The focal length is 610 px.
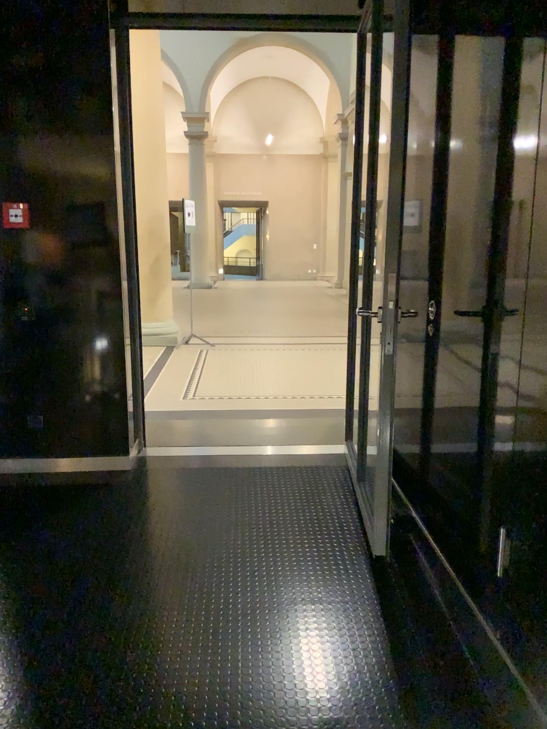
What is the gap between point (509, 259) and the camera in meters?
2.35

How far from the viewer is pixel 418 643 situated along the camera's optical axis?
218cm

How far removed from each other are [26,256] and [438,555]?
259 cm

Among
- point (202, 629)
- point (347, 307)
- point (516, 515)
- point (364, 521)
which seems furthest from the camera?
point (347, 307)

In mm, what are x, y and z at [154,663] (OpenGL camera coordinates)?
(-408, -1058, -2086)

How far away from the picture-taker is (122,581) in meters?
2.54

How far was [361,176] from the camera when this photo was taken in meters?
2.92

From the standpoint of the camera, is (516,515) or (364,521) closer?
(516,515)

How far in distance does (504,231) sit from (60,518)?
244 centimetres

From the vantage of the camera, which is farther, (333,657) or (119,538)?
(119,538)

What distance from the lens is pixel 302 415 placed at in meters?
4.62

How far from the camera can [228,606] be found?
2.38 meters

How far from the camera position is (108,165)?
10.7 feet

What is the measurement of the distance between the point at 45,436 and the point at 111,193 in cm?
147

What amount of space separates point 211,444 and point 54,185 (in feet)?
6.17

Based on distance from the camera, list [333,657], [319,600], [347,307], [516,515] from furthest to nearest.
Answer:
[347,307] > [319,600] > [333,657] > [516,515]

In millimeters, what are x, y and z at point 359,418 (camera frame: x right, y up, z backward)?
(457, -328, -3197)

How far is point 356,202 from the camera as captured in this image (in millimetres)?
2961

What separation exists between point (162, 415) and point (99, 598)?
2.27 metres

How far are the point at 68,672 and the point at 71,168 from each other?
245 cm

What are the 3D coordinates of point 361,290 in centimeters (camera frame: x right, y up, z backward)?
(45, 33, -303)

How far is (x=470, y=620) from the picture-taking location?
216 cm
